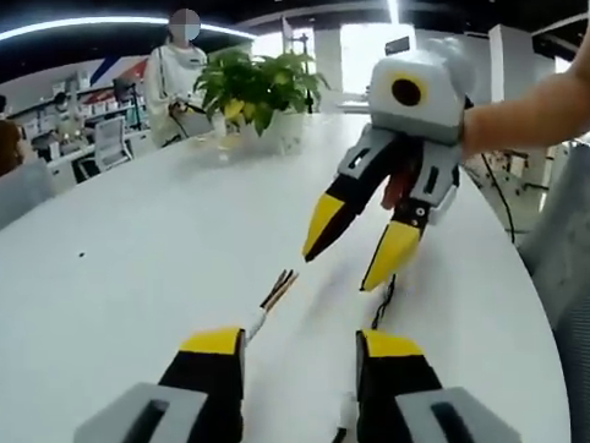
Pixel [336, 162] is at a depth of 60.4 centimeters.
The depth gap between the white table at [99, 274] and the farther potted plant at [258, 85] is 34.1 centimeters.
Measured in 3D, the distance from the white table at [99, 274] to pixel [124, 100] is 423.3 centimeters.
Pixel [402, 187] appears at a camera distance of 21.5 centimeters.
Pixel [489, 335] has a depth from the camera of 15.4 centimeters.
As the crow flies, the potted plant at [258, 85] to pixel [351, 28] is 513.9 centimeters.
